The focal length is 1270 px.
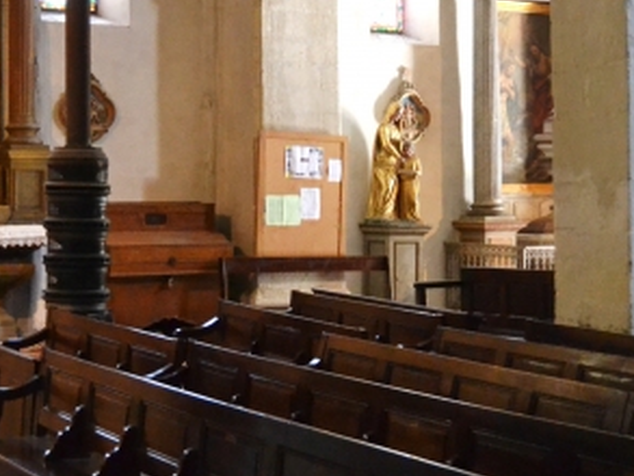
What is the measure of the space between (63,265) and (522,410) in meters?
3.06

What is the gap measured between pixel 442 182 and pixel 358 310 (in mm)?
7966

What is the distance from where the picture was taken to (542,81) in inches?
617

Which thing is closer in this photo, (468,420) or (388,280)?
(468,420)

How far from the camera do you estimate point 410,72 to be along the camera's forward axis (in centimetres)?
1476

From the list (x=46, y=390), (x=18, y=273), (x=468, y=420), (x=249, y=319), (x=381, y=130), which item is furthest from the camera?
(x=381, y=130)

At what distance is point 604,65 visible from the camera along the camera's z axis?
21.7 ft

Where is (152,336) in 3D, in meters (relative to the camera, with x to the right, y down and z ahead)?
(-0.71, 0.42, 5.47)

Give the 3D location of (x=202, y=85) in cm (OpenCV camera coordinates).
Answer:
(-118, -157, 1302)

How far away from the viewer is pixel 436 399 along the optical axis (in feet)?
13.0

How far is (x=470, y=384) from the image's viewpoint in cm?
482

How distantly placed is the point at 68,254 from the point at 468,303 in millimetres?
4431

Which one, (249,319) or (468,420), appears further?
(249,319)

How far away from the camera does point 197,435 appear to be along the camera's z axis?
4.13 meters

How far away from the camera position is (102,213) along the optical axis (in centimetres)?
691

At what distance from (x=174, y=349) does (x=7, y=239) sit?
6.05 meters

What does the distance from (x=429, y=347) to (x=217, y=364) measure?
53.4 inches

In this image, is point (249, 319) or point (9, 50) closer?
point (249, 319)

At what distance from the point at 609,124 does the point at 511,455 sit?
10.9 feet

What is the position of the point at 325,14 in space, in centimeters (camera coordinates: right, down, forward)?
(8, -218, 1234)

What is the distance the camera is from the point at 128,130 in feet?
41.5

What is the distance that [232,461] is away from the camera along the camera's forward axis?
13.0 feet

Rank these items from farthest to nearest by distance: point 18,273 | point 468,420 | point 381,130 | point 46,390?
point 381,130, point 18,273, point 46,390, point 468,420
